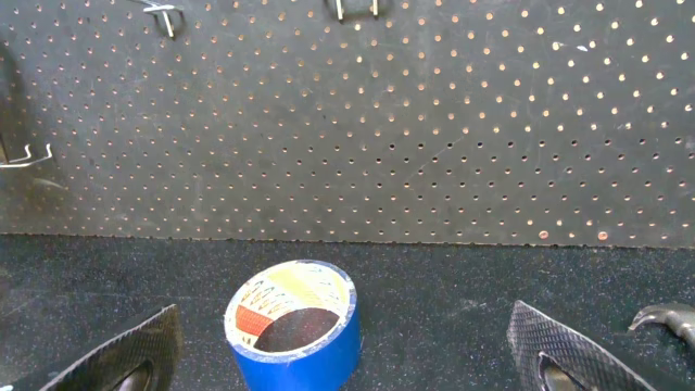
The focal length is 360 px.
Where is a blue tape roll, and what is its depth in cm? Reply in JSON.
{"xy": [312, 368], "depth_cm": 21.4}
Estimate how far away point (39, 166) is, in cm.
40.0
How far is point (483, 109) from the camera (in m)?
0.297
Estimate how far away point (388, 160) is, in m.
0.330
